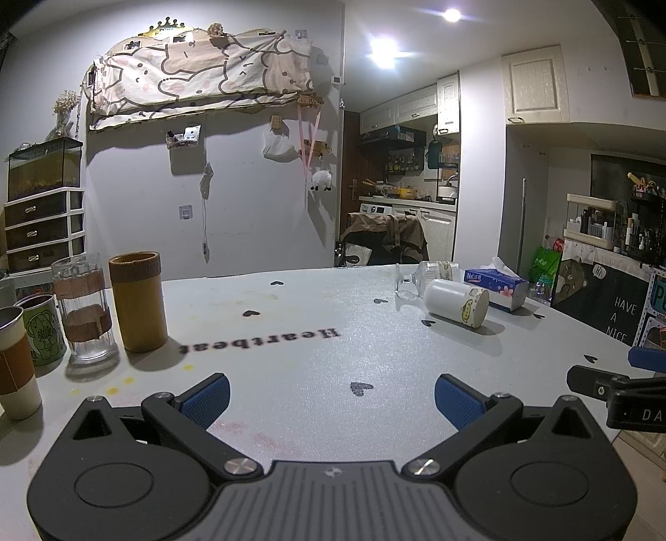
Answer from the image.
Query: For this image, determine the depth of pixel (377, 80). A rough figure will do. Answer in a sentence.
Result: Its depth is about 2148 millimeters.
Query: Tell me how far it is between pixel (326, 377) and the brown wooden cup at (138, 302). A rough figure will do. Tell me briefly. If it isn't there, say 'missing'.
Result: roughly 250 millimeters
